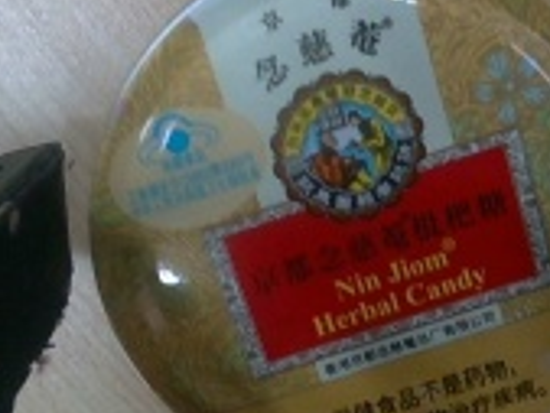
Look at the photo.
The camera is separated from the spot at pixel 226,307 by 9.1 centimetres.
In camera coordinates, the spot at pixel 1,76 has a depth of 10.4 centimetres.
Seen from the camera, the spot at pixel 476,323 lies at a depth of 9.3 centimetres.
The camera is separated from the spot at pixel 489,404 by 9.5 centimetres.
